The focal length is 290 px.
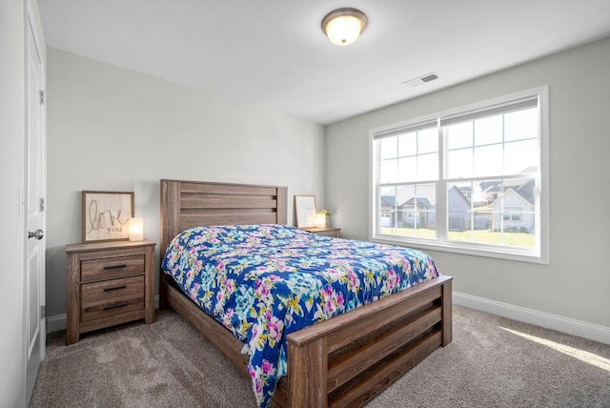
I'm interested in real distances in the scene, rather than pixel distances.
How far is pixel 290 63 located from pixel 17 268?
2.54m

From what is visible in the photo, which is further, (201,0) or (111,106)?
(111,106)

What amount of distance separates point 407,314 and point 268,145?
9.62ft

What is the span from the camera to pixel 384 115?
4.05 metres

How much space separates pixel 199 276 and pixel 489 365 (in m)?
2.18

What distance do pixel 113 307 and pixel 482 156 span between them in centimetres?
400

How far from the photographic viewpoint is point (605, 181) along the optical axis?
2.40 m

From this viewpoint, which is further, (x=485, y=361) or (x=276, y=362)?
(x=485, y=361)

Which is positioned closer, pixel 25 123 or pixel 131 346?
pixel 25 123

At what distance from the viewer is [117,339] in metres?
2.37

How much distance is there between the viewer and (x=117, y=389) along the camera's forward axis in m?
1.75

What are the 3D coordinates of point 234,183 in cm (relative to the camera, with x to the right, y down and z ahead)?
(-90, -26, 369)

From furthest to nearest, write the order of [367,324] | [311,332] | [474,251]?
[474,251], [367,324], [311,332]

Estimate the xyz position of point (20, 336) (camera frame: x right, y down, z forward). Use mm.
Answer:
(-1389, 649, 1407)

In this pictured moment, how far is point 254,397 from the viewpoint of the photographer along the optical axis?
1678mm

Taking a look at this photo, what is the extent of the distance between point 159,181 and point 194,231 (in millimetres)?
751

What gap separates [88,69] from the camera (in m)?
2.76

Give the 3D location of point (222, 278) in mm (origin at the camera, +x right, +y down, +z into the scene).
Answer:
(-552, 501, 1932)

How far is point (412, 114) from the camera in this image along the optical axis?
373cm

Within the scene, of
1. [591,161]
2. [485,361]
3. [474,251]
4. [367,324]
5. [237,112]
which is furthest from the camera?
[237,112]

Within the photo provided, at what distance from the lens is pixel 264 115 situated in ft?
13.5

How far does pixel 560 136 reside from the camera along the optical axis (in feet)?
8.61

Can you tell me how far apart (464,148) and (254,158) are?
265 cm
